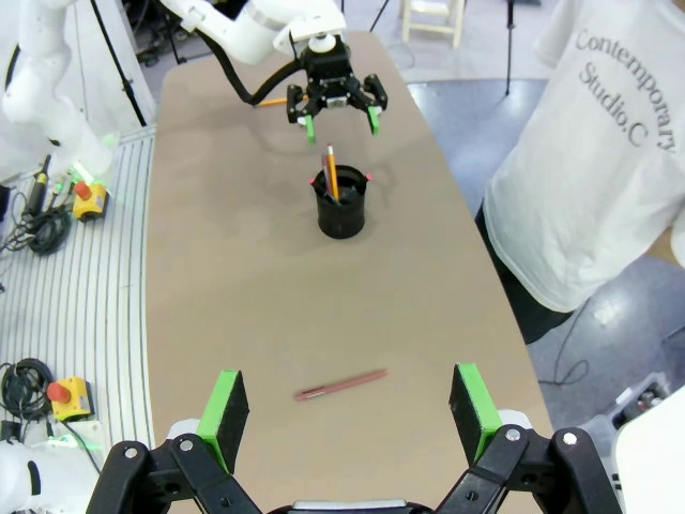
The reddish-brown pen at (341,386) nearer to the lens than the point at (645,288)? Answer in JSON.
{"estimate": true}

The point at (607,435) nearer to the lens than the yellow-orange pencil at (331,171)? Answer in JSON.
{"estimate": false}

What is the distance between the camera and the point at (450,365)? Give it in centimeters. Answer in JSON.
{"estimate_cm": 56.3}

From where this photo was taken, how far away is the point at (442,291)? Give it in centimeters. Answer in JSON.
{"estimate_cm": 61.9}

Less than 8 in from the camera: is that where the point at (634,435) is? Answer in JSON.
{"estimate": false}

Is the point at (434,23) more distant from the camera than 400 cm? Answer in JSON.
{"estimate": false}

